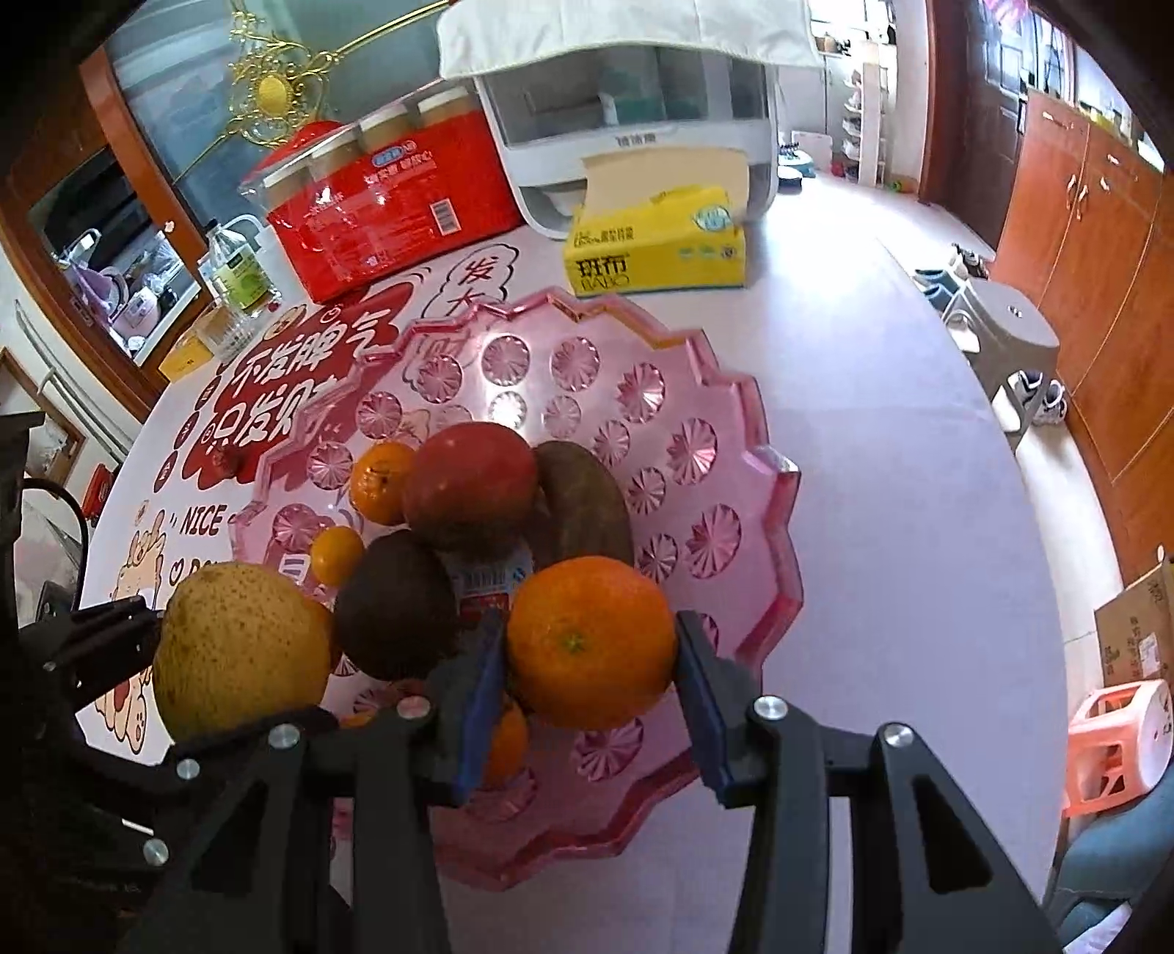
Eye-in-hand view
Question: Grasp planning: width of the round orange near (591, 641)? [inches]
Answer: around 1.6 in

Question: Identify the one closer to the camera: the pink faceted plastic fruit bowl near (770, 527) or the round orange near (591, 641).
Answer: the round orange

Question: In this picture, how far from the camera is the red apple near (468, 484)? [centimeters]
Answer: around 18.2 cm

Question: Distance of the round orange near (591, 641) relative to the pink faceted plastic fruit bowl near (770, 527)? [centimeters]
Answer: around 7.8 cm

